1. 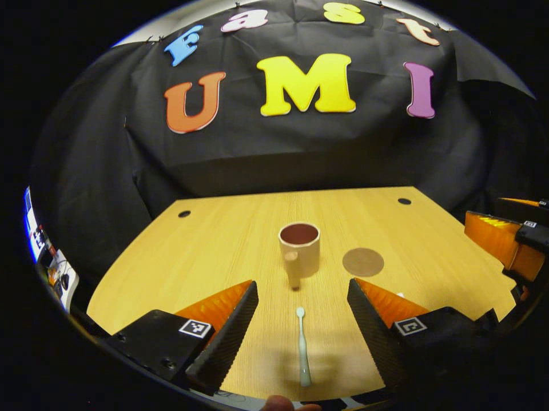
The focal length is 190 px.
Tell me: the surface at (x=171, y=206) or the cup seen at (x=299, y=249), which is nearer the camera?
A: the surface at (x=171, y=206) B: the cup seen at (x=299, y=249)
B
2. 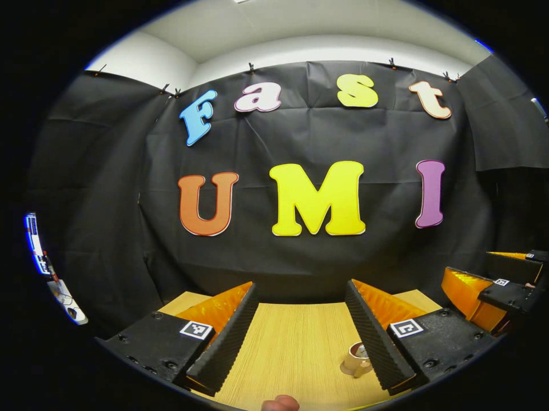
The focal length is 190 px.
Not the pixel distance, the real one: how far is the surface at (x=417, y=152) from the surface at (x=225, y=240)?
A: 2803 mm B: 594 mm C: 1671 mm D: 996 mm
B
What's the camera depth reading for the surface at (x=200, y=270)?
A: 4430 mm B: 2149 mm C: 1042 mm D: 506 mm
D
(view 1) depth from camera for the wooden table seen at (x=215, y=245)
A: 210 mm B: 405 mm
B
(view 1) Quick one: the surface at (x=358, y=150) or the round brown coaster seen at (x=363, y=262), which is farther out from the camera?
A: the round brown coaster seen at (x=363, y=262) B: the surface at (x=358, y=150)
B
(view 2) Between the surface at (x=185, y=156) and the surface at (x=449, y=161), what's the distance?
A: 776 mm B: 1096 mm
A
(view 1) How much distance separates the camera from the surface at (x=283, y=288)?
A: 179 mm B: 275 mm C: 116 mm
B
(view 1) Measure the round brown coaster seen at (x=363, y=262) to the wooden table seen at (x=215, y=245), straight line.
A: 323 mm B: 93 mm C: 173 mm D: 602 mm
A
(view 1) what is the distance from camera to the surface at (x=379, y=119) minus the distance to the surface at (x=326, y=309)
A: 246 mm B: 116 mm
A
